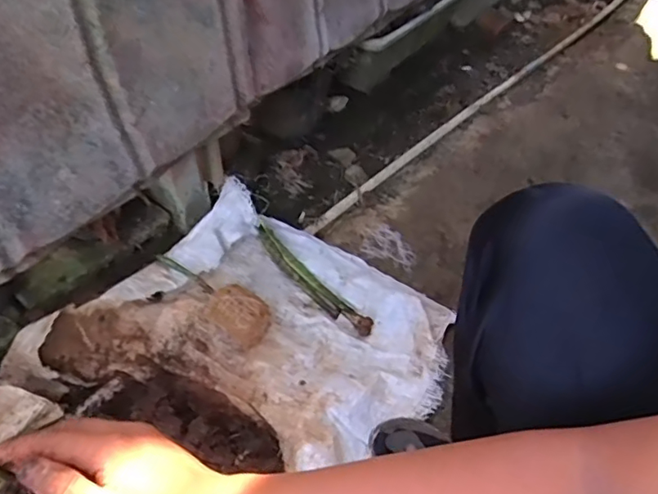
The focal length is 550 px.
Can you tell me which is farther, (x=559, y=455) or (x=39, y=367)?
(x=39, y=367)

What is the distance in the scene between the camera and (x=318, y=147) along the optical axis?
119.8cm

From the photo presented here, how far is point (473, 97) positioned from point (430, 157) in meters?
0.26

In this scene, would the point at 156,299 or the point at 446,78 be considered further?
the point at 446,78

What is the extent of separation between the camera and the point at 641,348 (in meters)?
0.40

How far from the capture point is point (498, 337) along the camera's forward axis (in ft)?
1.36

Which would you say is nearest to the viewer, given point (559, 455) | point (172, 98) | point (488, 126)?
point (559, 455)

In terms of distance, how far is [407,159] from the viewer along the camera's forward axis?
1.17 meters

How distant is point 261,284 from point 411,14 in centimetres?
75.6

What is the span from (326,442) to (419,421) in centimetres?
13.8

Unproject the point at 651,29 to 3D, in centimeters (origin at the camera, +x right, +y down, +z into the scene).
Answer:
(92.1, -61.9, 157.5)

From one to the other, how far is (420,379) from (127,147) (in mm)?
534

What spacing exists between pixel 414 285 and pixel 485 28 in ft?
2.81

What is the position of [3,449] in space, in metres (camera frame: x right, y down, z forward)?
(-0.218, 0.136, 0.370)

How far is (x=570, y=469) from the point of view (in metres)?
0.33

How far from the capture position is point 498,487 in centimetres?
34.1

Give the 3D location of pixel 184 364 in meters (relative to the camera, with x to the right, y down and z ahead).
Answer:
(-0.220, 0.179, 0.841)

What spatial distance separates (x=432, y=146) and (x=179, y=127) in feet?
2.10

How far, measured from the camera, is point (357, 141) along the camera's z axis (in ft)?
4.05

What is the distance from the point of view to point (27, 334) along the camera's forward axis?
0.78 m

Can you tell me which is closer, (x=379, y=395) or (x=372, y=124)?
(x=379, y=395)

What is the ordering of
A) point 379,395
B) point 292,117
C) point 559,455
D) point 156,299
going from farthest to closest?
1. point 292,117
2. point 156,299
3. point 379,395
4. point 559,455

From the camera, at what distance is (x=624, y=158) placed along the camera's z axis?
1.15m
